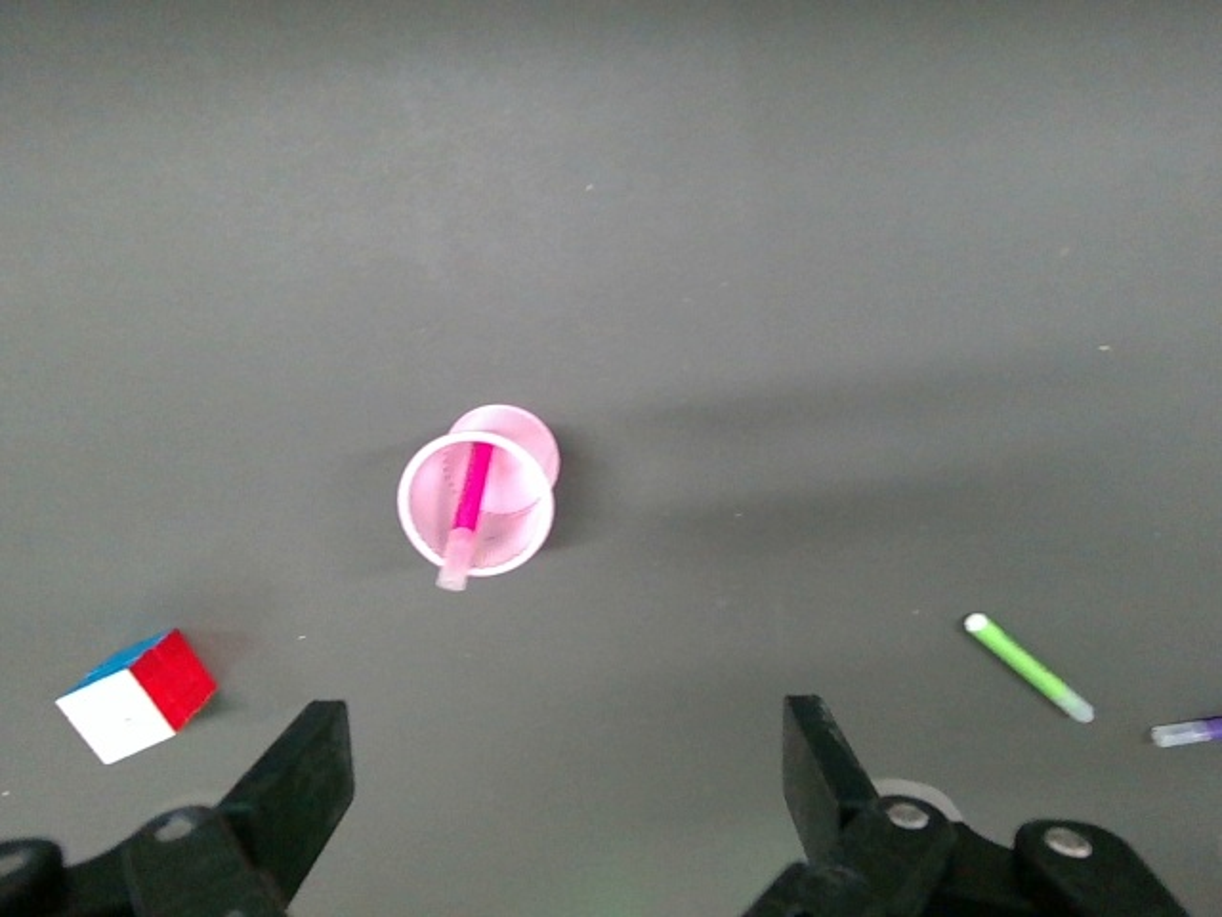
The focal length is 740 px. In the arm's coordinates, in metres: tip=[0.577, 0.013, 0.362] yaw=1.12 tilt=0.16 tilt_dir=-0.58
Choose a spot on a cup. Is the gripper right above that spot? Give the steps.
Cup: pixel (510, 541)
Where the gripper would land: (612, 427)
Error right in the picture ≈ -0.065 m
Error up in the picture ≈ -0.060 m
Picture right, in the arm's axes = (cos(yaw), sin(yaw)) = (cos(1.12), sin(1.12)) = (0.436, 0.900)
Picture up, in the arm's axes = (-sin(yaw), cos(yaw)) = (-0.900, 0.436)
Move = error right × picture right + error up × picture up = -0.065 × (0.436, 0.900) + (-0.060) × (-0.900, 0.436) = (0.026, -0.085) m
New position = tip + move = (0.577, 0.013) + (0.026, -0.085) = (0.603, -0.072) m
Length of the move = √(0.026² + (-0.085)²) = 0.089 m
Lined up (within 0.02 m)? 0.089 ≥ 0.02, so no
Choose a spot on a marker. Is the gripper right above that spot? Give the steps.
Marker: pixel (464, 507)
Where the gripper would land: (612, 427)
Error right in the picture ≈ -0.089 m
Error up in the picture ≈ -0.033 m
Picture right, in the arm's axes = (cos(yaw), sin(yaw)) = (cos(1.12), sin(1.12)) = (0.436, 0.900)
Picture up, in the arm's axes = (-sin(yaw), cos(yaw)) = (-0.900, 0.436)
Move = error right × picture right + error up × picture up = -0.089 × (0.436, 0.900) + (-0.033) × (-0.900, 0.436) = (-0.009, -0.094) m
New position = tip + move = (0.577, 0.013) + (-0.009, -0.094) = (0.568, -0.081) m
Length of the move = √((-0.009)² + (-0.094)²) = 0.094 m
Lined up (within 0.02 m)? 0.094 ≥ 0.02, so no
